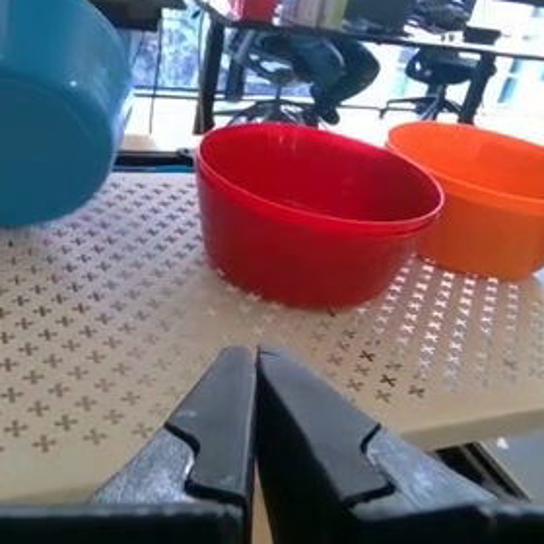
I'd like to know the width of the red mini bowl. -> roughly 9.4 centimetres
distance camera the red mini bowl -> roughly 24.9 centimetres
